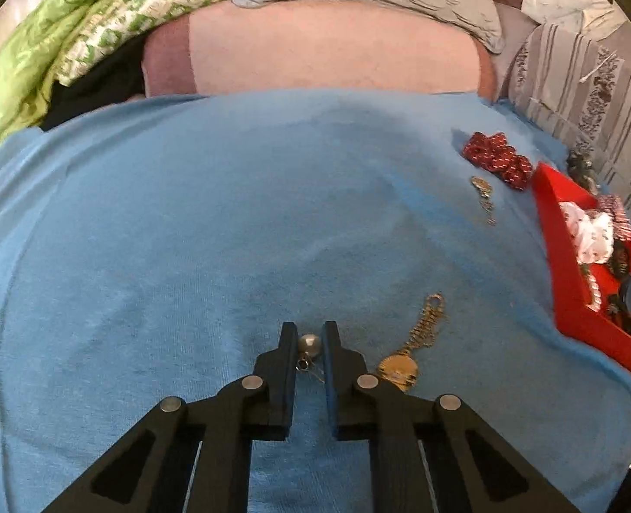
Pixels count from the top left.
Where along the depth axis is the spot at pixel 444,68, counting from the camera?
43.0 centimetres.
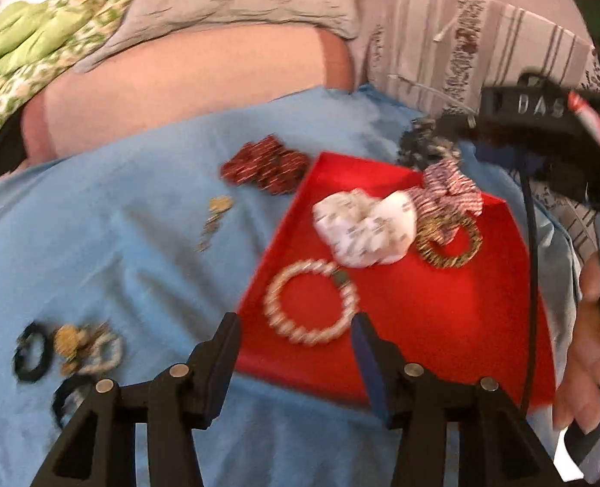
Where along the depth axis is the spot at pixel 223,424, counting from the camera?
12.9 centimetres.
